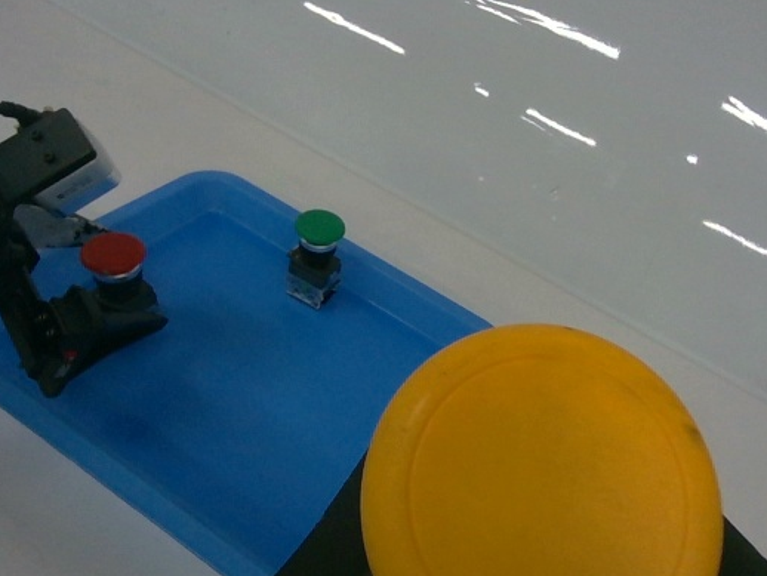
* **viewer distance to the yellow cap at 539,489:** 2.5 in
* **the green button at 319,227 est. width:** 1.4 in
